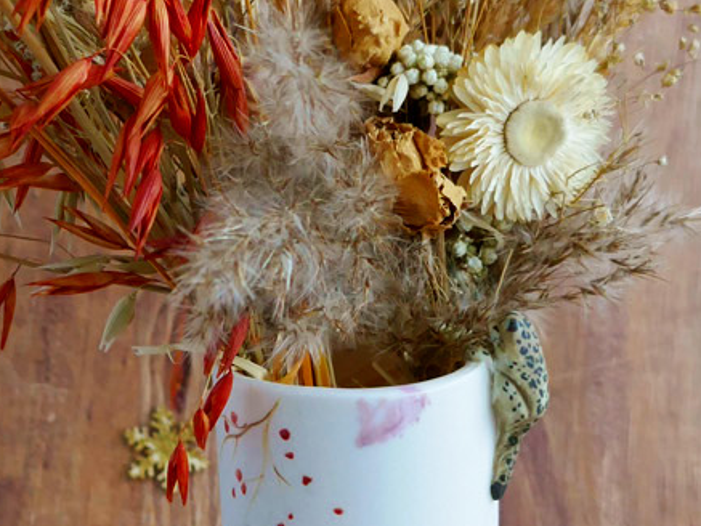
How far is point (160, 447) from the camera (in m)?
0.668
